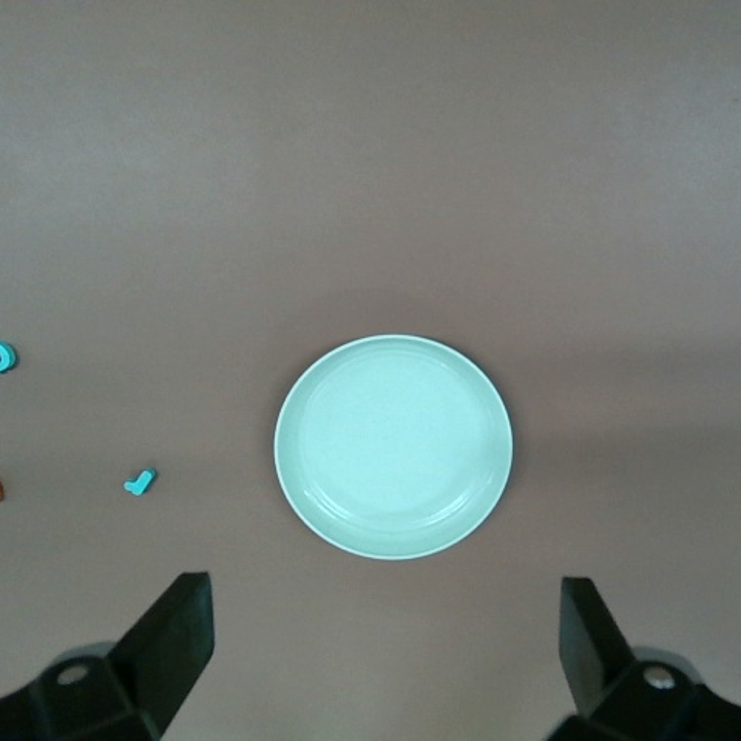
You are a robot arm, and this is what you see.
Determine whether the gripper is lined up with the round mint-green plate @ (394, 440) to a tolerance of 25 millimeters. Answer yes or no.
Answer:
no
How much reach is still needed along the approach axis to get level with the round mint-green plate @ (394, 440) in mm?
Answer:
about 350 millimeters
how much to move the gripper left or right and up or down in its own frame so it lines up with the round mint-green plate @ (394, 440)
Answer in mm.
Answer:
18 millimeters left, 39 millimeters down
